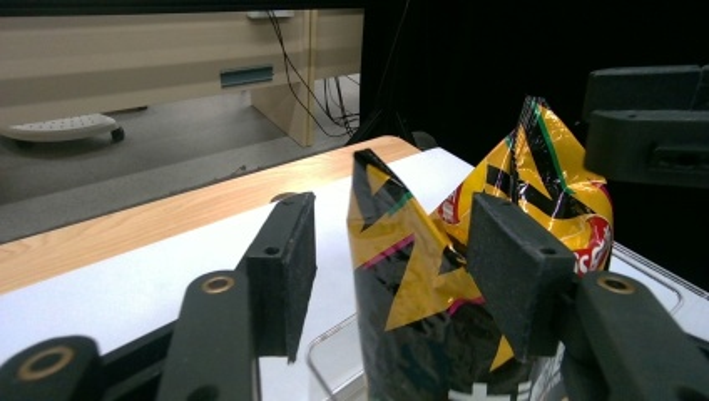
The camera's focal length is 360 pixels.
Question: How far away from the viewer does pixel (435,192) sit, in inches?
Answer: About 18.1 inches from the camera.

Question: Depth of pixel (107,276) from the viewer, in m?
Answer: 0.310 metres from the camera.

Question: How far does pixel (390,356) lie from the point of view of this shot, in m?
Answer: Maybe 0.135 metres.

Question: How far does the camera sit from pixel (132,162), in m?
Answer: Roughly 1.493 metres from the viewpoint.

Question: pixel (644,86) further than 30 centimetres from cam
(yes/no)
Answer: No.

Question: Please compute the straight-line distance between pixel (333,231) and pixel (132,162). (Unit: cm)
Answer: Around 143.8 centimetres, point to point.

